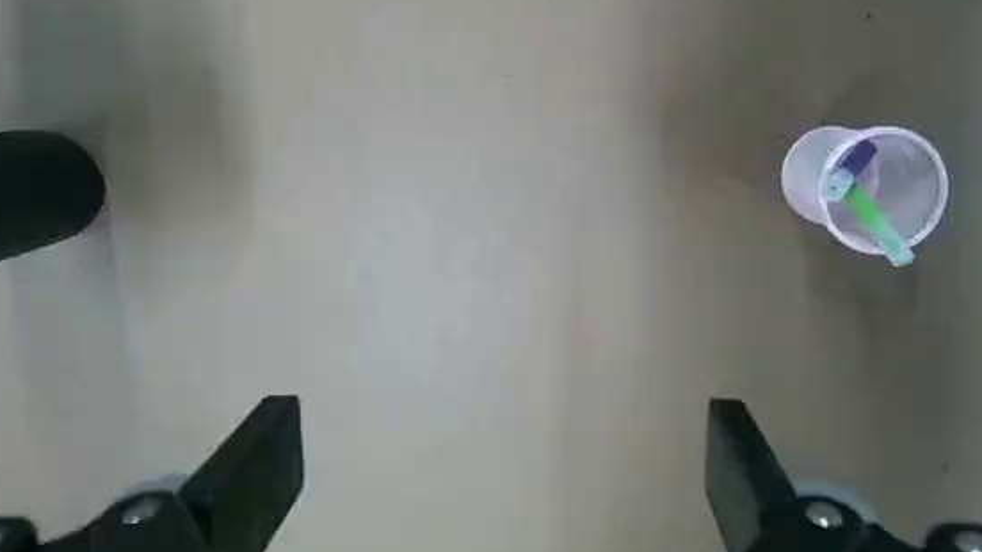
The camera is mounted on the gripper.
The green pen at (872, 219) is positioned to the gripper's right.
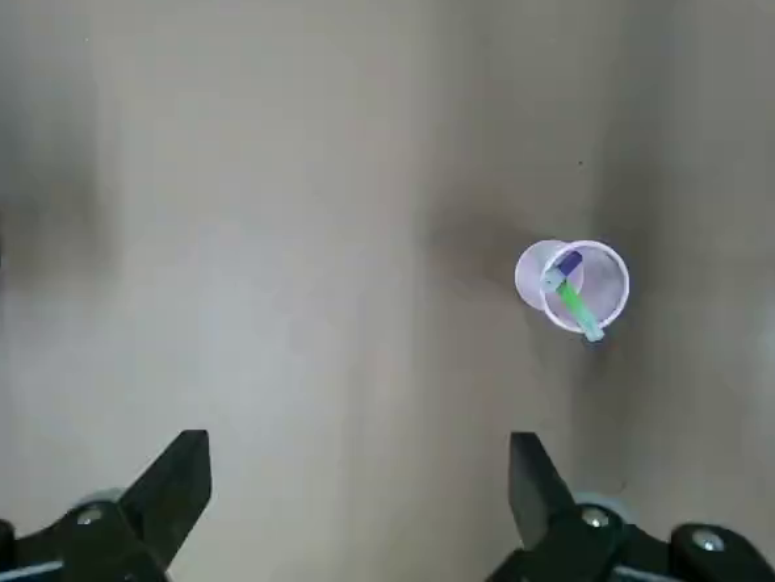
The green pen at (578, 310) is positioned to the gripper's right.
